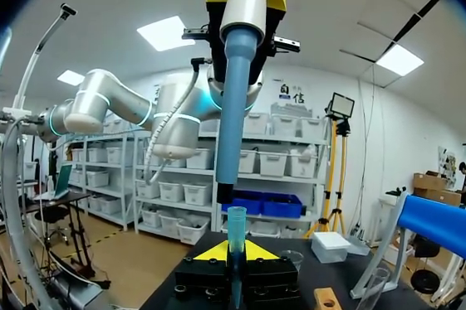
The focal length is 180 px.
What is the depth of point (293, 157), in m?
1.693
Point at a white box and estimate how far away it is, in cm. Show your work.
Position in the image: (198, 194)
Edge pixels: (197, 184), (197, 205)
Apparent size = 205 - 184 = 21 px
Physical size ≈ 24.3 cm
Distance from the camera = focal length × physical size / apparent size = 180 × 24.3 / 21 = 208.3 cm
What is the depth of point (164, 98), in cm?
30.7
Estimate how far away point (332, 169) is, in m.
1.604
